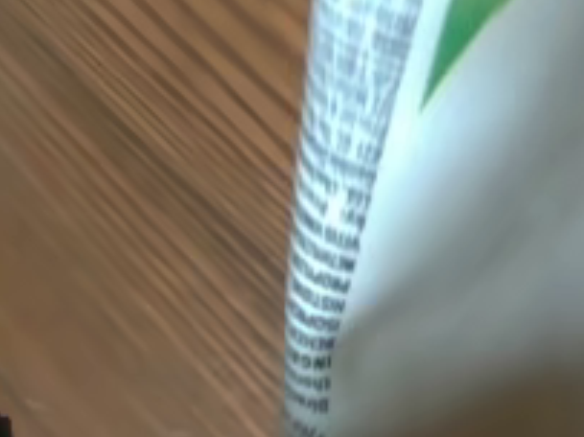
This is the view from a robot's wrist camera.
Who's farther from the camera here, pixel [156, 421] or pixel [292, 90]?
It would be pixel [156, 421].
Of pixel [7, 363] and pixel [231, 320], which is a longer way from the camera?
Pixel [7, 363] sits farther back.
Depth estimate for pixel [222, 294], please.
Roughly 6.6 in.
